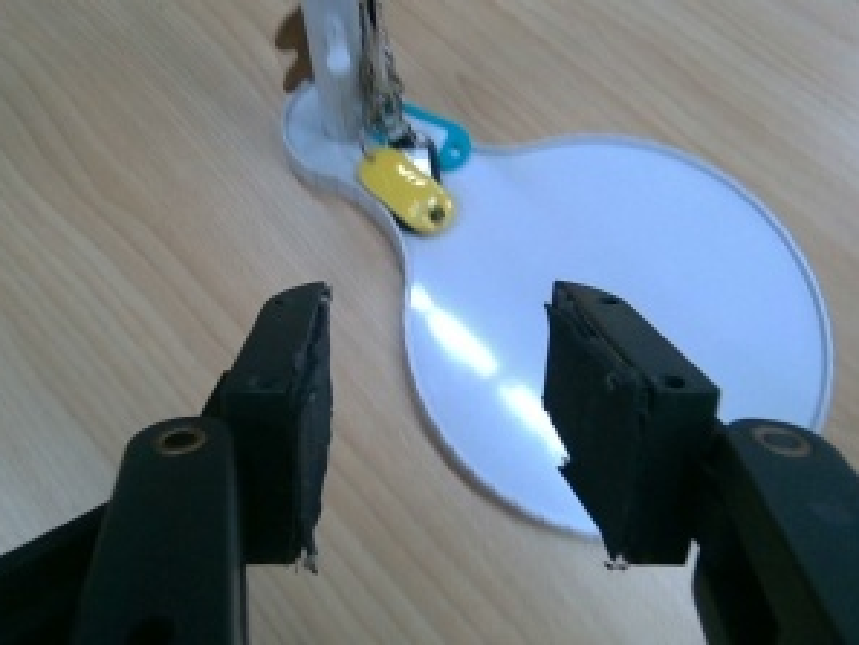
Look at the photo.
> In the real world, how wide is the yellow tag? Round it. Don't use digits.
Two centimetres.
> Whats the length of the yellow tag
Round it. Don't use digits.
Five centimetres.
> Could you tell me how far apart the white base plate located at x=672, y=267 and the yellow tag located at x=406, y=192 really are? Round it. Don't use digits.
Twelve centimetres.
